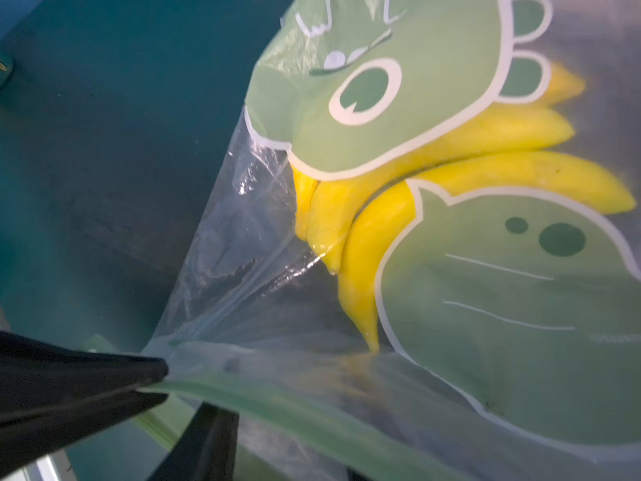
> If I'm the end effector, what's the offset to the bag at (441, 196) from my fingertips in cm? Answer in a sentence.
The bag is 7.5 cm right, 4.4 cm up and 6.1 cm forward.
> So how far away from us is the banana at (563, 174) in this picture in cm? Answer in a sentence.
Its depth is about 11.8 cm.
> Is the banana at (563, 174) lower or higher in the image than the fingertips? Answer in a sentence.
In the image, the banana at (563, 174) appears higher than the fingertips.
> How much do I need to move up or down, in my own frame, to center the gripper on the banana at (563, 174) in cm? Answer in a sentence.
The banana at (563, 174) is 5.6 cm up.
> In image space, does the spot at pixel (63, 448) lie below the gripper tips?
Yes.
